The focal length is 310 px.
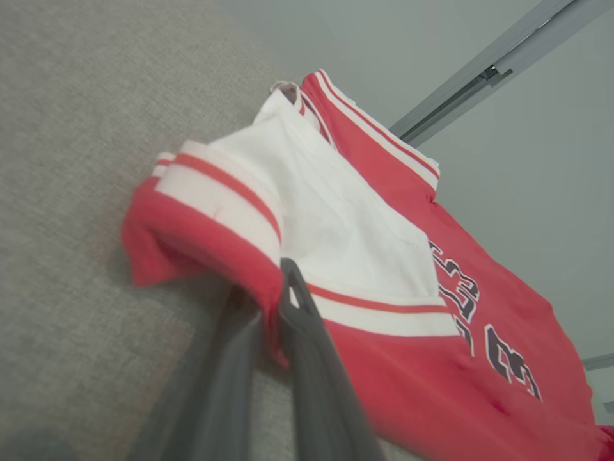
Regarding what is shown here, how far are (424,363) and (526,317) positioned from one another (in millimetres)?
195

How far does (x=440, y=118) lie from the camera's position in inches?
23.19

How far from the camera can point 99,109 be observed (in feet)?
0.35

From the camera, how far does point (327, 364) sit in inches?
2.59

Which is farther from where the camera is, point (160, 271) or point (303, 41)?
point (303, 41)

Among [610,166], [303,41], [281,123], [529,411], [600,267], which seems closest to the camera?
[281,123]

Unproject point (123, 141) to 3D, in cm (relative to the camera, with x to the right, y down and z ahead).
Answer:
(-6.7, -3.2, 10.8)

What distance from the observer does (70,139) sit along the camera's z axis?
0.09m

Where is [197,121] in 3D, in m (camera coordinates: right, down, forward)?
(-0.051, -0.050, 0.141)

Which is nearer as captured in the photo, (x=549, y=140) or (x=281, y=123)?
(x=281, y=123)

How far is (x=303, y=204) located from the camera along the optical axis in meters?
0.13

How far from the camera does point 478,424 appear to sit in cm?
14.6

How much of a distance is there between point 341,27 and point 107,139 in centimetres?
50.5

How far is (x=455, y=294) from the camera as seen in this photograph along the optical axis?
0.21 meters

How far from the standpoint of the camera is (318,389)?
6.2 centimetres

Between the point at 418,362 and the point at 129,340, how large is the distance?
114 millimetres

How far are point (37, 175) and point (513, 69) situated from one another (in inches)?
25.42

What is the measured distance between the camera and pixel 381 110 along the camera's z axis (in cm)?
58.7

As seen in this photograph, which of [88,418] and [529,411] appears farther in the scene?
[529,411]

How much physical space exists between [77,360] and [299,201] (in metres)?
0.09

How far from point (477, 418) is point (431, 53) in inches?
20.89

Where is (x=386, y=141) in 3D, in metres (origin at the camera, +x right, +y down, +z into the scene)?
(0.060, -0.068, 0.247)

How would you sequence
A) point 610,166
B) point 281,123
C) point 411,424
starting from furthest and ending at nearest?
point 610,166 → point 281,123 → point 411,424
